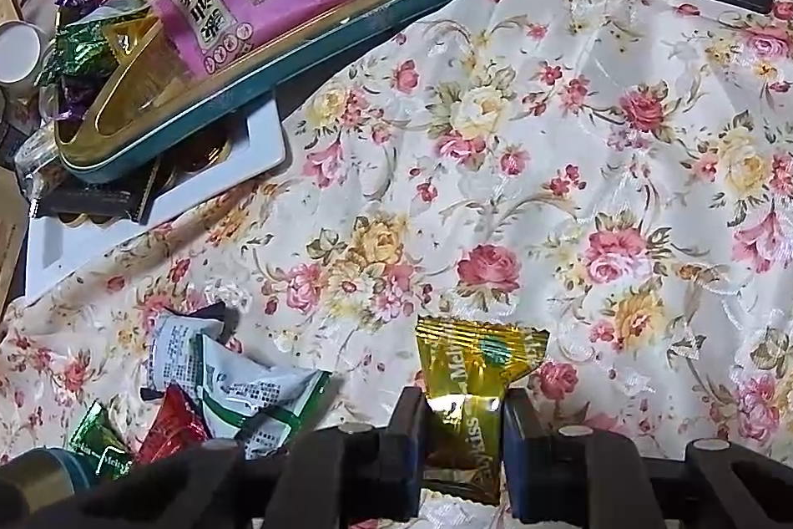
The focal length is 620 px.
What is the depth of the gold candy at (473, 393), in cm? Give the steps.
Real size ≈ 4.0 cm
Edges: (460, 496), (483, 323)
Size in pixels = √((483 − 460)² + (496 − 323)²) = 175 px
Depth = focal length × real size / size in pixels = 620 × 4.0 / 175 = 14.2 cm
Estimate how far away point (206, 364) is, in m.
0.264
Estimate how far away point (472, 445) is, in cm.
13.1
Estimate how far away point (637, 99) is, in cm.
28.5
